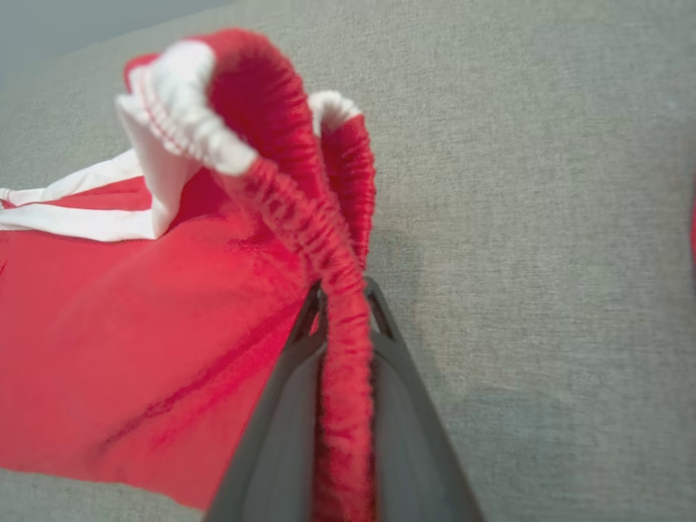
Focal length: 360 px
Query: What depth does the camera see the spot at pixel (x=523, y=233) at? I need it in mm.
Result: Approximately 155 millimetres.
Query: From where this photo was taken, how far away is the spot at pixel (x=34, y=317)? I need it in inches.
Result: Approximately 7.9 inches.
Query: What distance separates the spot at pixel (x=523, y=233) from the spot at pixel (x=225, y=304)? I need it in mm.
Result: Approximately 133 millimetres.
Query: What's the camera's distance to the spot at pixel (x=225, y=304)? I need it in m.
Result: Approximately 0.157 metres.
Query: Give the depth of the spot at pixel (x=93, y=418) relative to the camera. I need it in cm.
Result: Approximately 16.7 centimetres.
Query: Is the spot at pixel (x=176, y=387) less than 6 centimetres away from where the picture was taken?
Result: No.
